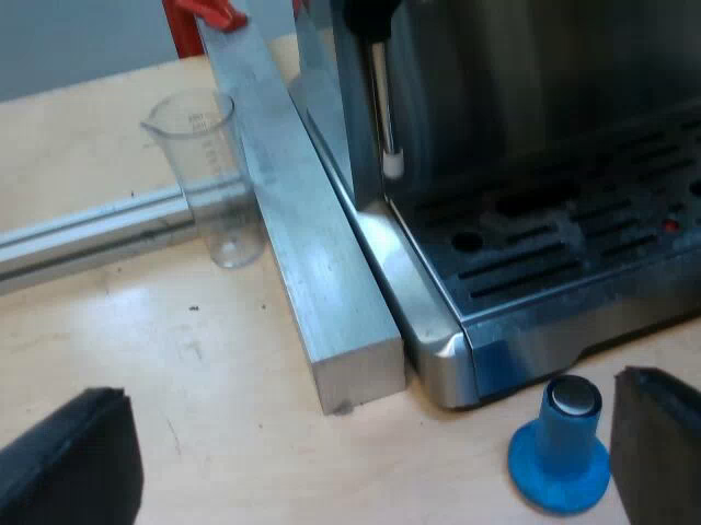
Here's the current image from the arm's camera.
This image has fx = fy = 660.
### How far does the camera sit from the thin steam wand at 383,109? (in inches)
About 14.8 in.

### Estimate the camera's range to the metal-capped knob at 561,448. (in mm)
About 310 mm.

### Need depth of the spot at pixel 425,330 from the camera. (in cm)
About 35.3 cm.

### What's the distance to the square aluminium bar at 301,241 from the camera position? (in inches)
About 16.3 in.

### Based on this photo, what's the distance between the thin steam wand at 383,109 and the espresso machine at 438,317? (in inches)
About 4.8 in.

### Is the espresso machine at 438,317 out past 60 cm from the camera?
No.

